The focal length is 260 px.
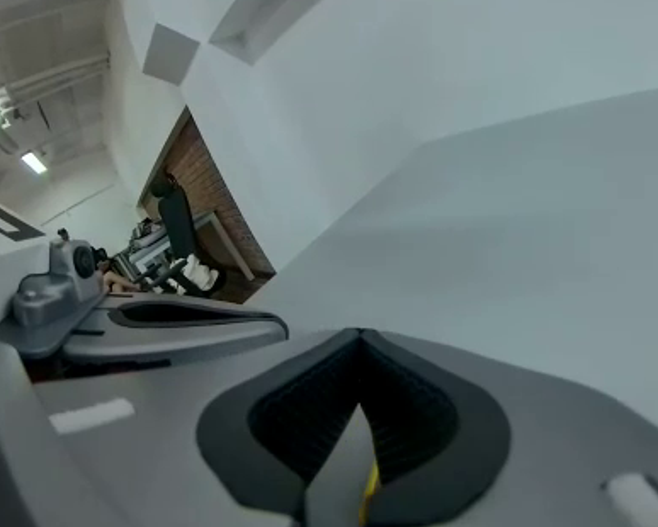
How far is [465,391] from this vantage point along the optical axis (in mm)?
68

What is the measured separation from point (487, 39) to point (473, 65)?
7.4 centimetres

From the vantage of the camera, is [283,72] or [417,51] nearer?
[417,51]

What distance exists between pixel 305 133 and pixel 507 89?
0.760 m

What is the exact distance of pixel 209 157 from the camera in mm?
1679

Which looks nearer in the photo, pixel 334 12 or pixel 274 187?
pixel 334 12

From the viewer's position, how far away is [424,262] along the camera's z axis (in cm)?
25.7

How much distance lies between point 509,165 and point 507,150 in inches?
3.03

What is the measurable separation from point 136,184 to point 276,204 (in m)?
3.806

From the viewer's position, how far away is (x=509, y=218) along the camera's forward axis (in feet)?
0.763

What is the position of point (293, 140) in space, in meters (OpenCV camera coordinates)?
(-0.167, -0.521, 1.024)

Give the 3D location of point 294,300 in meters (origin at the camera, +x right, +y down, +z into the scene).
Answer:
(-0.041, 0.045, 0.322)

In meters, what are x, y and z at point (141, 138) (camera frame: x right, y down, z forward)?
(-1.939, -1.139, 2.159)

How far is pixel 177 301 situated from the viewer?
0.468 ft

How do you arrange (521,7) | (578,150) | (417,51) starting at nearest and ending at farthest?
1. (578,150)
2. (521,7)
3. (417,51)

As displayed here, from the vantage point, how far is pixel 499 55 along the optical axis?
39.7 centimetres

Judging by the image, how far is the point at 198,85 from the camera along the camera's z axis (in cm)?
94.3

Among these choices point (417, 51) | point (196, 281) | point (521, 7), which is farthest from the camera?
point (196, 281)

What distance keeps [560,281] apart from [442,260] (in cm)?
11.2

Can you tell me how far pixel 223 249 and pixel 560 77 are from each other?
2.528 m

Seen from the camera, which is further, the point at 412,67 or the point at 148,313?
the point at 412,67

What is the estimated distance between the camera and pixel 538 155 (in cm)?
29.2

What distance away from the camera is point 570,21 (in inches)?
9.57
